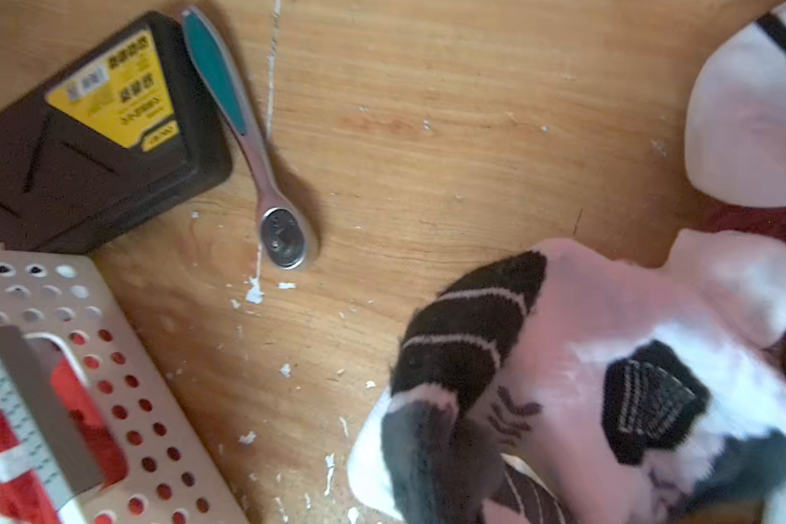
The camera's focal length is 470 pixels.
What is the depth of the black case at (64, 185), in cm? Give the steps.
Physical size ≈ 9.2 cm
Opposite edges: (19, 100), (96, 246)
Size in the image = √((96 - 19)² + (246 - 100)²) = 165 px
Distance = focal length × physical size / size in the image = 470 × 9.2 / 165 = 26.2 cm
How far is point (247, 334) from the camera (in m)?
0.267
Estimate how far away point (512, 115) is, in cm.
22.6
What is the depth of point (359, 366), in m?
0.248
